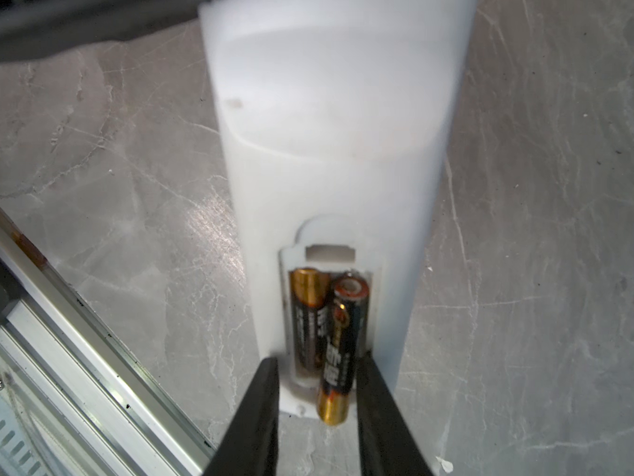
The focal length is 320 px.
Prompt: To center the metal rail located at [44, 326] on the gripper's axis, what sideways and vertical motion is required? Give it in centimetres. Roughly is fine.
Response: You'd move 22 centimetres to the left and 11 centimetres down.

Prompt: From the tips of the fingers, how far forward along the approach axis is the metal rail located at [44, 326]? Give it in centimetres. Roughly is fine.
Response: Roughly 12 centimetres ahead of the tips.

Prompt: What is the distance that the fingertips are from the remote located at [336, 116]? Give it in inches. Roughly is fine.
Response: Distance is 3 inches.

